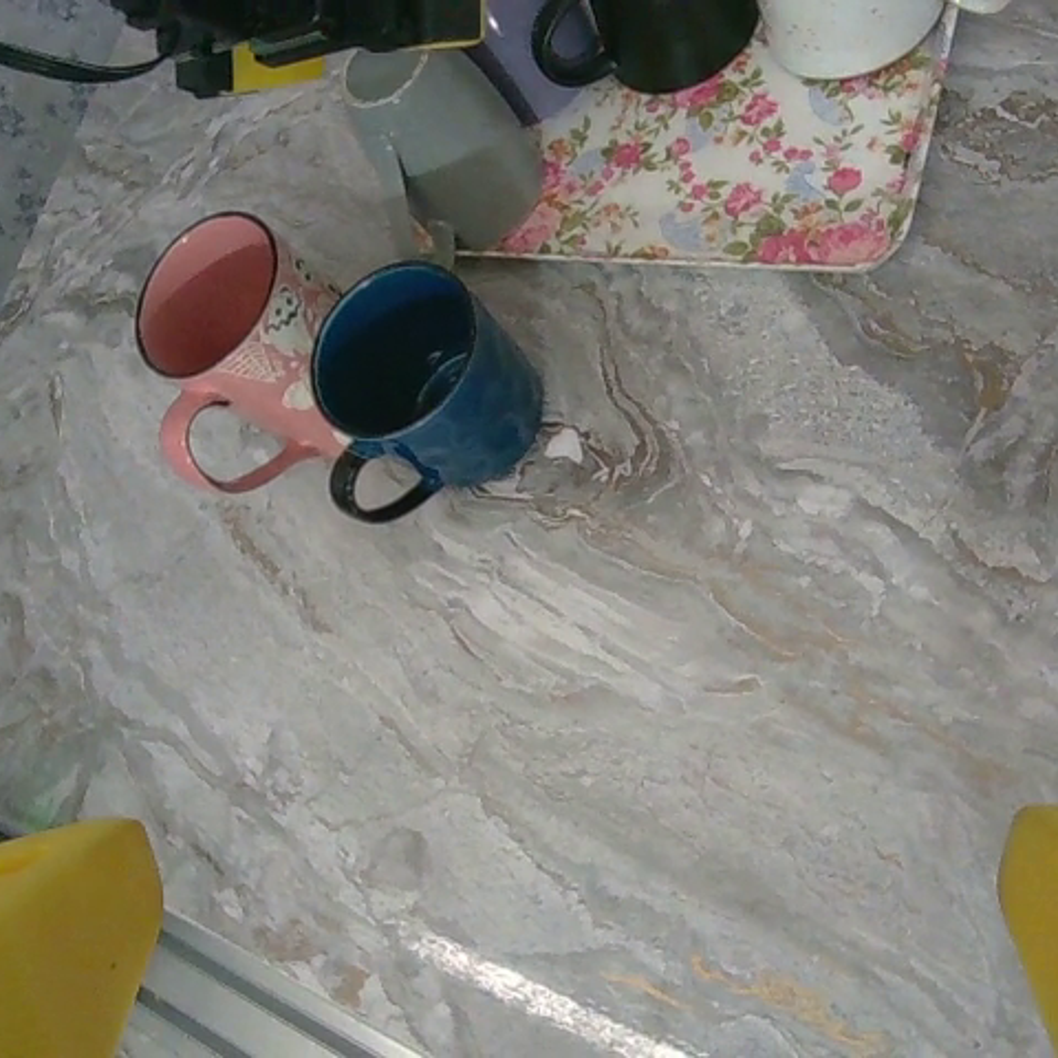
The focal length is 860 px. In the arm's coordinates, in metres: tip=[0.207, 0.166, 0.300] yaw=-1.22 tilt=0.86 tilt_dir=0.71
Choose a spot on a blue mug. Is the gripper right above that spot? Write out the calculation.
Blue mug: pixel (419, 375)
Spot straight below the gripper: (856, 838)
Gap right in the image: about -0.195 m
Gap up in the image: about 0.241 m
Image right, in the arm's axes = (cos(yaw), sin(yaw)) = (cos(-1.22), sin(-1.22)) = (0.344, -0.939)
Image up, in the arm's axes = (-sin(yaw), cos(yaw)) = (0.939, 0.344)
Move = gap right * image right + gap up * image up = -0.195 * (0.344, -0.939) + 0.241 * (0.939, 0.344) = (0.159, 0.266) m
New position = tip + move = (0.207, 0.166) + (0.159, 0.266) = (0.366, 0.432) m
Distance to move = sqrt(0.159^2 + 0.266^2) = 0.310 m
Lined up (within 0.02 m)? 0.310 >= 0.02, so no
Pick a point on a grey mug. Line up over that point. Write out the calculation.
Grey mug: pixel (459, 166)
Spot straight below the gripper: (856, 838)
Gap right in the image: about -0.148 m
Gap up in the image: about 0.330 m
Image right, in the arm's axes = (cos(yaw), sin(yaw)) = (cos(-1.22), sin(-1.22)) = (0.344, -0.939)
Image up, in the arm's axes = (-sin(yaw), cos(yaw)) = (0.939, 0.344)
Move = gap right * image right + gap up * image up = -0.148 * (0.344, -0.939) + 0.330 * (0.939, 0.344) = (0.259, 0.252) m
New position = tip + move = (0.207, 0.166) + (0.259, 0.252) = (0.466, 0.418) m
Distance to move = sqrt(0.259^2 + 0.252^2) = 0.361 m
Lined up before the move (within 0.02 m)? 0.361 >= 0.02, so no
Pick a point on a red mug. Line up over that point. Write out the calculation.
Red mug: pixel (232, 309)
Spot straight below the gripper: (856, 838)
Gap right in the image: about -0.274 m
Gap up in the image: about 0.269 m
Image right, in the arm's axes = (cos(yaw), sin(yaw)) = (cos(-1.22), sin(-1.22)) = (0.344, -0.939)
Image up, in the arm's axes = (-sin(yaw), cos(yaw)) = (0.939, 0.344)
Move = gap right * image right + gap up * image up = -0.274 * (0.344, -0.939) + 0.269 * (0.939, 0.344) = (0.158, 0.350) m
New position = tip + move = (0.207, 0.166) + (0.158, 0.350) = (0.365, 0.516) m
Distance to move = sqrt(0.158^2 + 0.350^2) = 0.384 m
Lined up before the move (within 0.02 m)? 0.384 >= 0.02, so no
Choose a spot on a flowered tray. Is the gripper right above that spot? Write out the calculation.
Flowered tray: pixel (761, 166)
Spot straight below the gripper: (856, 838)
Gap right in the image: about -0.004 m
Gap up in the image: about 0.325 m
Image right, in the arm's axes = (cos(yaw), sin(yaw)) = (cos(-1.22), sin(-1.22)) = (0.344, -0.939)
Image up, in the arm's axes = (-sin(yaw), cos(yaw)) = (0.939, 0.344)
Move = gap right * image right + gap up * image up = -0.004 * (0.344, -0.939) + 0.325 * (0.939, 0.344) = (0.304, 0.116) m
New position = tip + move = (0.207, 0.166) + (0.304, 0.116) = (0.511, 0.282) m
Distance to move = sqrt(0.304^2 + 0.116^2) = 0.325 m
Lined up (within 0.02 m)? 0.325 >= 0.02, so no
